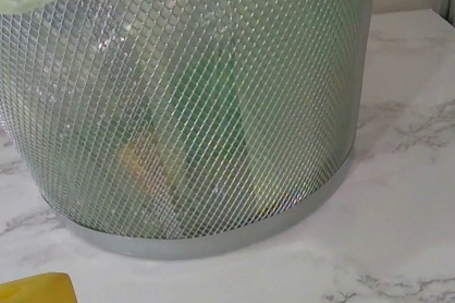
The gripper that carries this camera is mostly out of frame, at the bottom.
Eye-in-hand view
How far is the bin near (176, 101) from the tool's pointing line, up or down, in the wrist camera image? 1.2 centimetres up
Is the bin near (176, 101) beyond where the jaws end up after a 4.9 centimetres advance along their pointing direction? yes
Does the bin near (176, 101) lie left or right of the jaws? left
